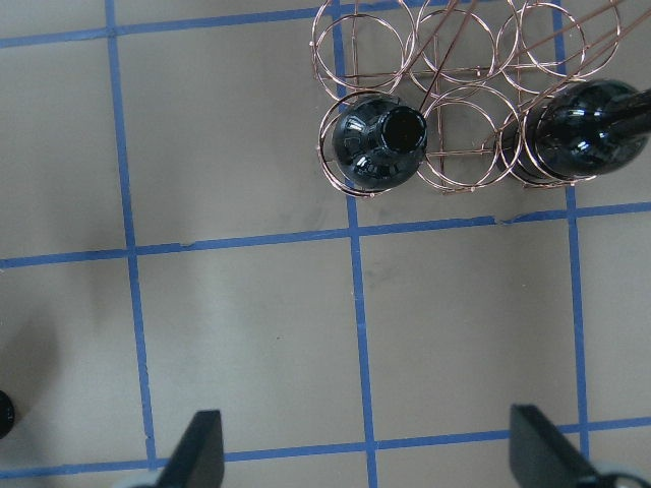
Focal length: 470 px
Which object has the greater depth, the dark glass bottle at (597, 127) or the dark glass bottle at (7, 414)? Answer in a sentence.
That's the dark glass bottle at (7, 414).
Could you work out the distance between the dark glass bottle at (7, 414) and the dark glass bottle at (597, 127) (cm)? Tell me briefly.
Around 63.3 centimeters.
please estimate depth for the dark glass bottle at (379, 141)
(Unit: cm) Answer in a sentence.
That's 26.4 centimeters.
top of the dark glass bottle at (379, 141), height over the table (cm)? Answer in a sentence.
Its top is 25.7 centimeters up.
